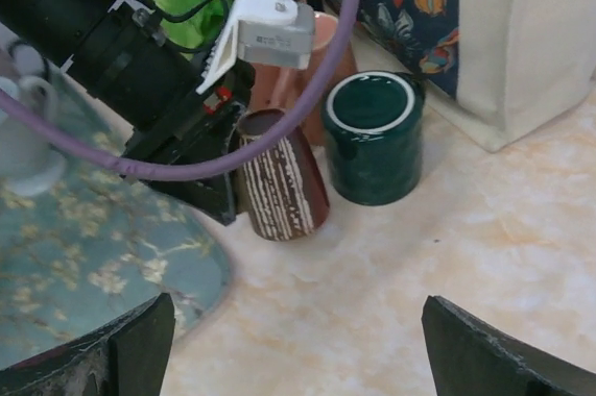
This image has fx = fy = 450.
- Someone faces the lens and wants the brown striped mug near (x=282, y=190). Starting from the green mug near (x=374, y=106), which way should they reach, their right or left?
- Right.
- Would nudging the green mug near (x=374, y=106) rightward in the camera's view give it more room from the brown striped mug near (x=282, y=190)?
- Yes.
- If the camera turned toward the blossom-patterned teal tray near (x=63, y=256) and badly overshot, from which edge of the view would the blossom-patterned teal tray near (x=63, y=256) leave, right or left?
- Right.
